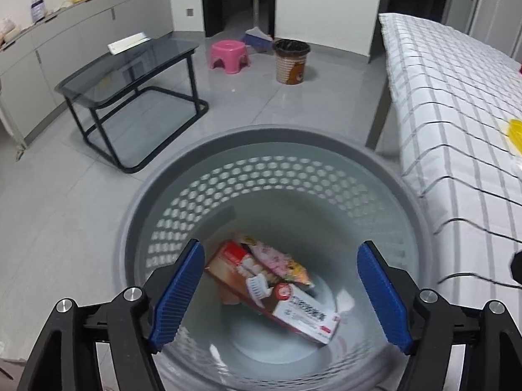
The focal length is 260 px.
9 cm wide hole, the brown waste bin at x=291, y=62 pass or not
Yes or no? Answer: No
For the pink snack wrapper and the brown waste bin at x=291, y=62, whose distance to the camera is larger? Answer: The farther one is the brown waste bin.
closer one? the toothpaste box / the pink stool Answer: It looks like the toothpaste box is nearer.
